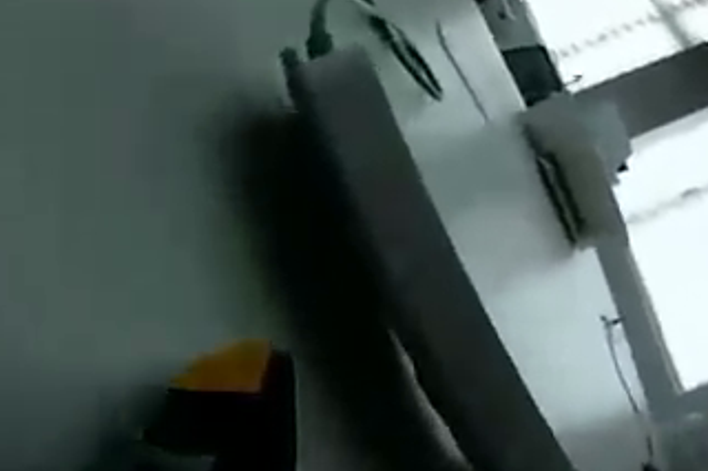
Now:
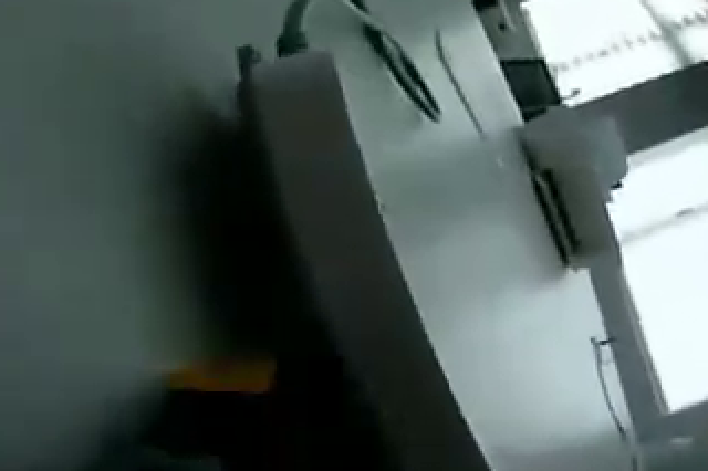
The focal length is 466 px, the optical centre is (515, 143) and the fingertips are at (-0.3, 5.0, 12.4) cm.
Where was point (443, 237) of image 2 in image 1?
[454, 222]
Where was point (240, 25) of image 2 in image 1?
[267, 25]
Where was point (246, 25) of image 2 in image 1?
[271, 23]
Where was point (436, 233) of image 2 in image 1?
[448, 211]
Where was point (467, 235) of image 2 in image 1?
[477, 219]
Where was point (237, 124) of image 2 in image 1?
[289, 123]
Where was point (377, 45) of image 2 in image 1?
[383, 34]
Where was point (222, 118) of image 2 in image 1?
[271, 117]
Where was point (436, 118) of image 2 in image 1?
[442, 102]
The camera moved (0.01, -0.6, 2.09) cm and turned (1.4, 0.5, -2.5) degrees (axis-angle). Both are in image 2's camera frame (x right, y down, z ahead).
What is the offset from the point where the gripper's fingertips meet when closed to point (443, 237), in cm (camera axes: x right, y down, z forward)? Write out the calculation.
Same point in image 1: (454, 222)
Lens distortion: too large to triangulate
Depth by eye ~ 32.4 cm
Right of the camera ~ -5.1 cm
Down from the camera ~ 6.7 cm
From the fingertips = (right, down, depth) - fingertips = (-5.1, 6.7, 32.4) - (-0.3, 5.0, 12.4) = (-4.8, 1.7, 20.0) cm
Is that point where the fingertips would close? no
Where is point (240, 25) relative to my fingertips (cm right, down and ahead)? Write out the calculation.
Same point in image 1: (267, 25)
Lens distortion: too large to triangulate
Depth by eye ~ 15.6 cm
Right of the camera ~ -10.8 cm
Down from the camera ~ -4.7 cm
From the fingertips = (right, down, depth) - fingertips = (-10.8, -4.7, 15.6) - (-0.3, 5.0, 12.4) = (-10.5, -9.7, 3.2) cm
Is that point where the fingertips would close? no
